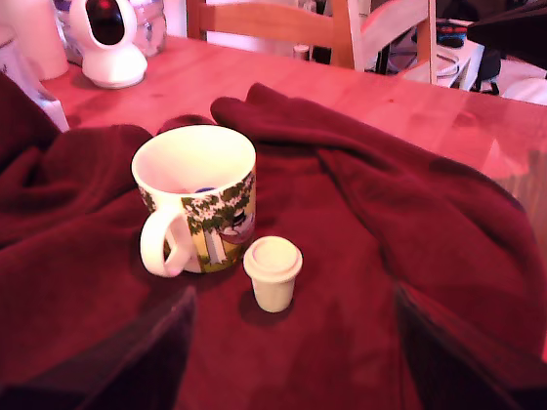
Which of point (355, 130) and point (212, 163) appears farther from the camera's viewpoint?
point (355, 130)

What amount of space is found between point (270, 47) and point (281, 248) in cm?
73.3

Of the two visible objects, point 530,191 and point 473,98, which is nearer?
point 530,191

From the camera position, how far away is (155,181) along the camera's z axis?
0.315 metres

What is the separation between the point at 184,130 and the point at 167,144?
1.6cm

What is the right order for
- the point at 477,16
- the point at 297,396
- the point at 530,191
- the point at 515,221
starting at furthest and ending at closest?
the point at 477,16, the point at 530,191, the point at 515,221, the point at 297,396

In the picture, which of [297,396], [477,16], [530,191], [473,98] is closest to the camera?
[297,396]

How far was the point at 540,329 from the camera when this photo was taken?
0.874ft

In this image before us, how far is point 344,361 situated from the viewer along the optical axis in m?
0.260

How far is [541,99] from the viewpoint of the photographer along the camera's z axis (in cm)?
165.7

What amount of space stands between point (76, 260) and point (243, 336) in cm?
14.1

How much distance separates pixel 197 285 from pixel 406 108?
13.75 inches

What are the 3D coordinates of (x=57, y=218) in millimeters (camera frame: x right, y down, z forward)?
(-173, 11, 356)

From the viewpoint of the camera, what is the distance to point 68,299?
0.987 ft

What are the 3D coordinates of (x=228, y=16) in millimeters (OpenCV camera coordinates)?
(-86, -357, 832)

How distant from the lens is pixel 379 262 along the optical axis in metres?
0.317

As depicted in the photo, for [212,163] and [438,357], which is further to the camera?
[212,163]

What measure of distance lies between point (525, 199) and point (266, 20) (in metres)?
0.587

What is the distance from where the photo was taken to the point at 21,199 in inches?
14.09

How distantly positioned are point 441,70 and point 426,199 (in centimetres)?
126.4

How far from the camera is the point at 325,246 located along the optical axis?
1.097ft

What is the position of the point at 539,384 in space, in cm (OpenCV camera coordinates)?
(4.4, 2.9, 7.3)

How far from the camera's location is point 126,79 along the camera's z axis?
590 millimetres
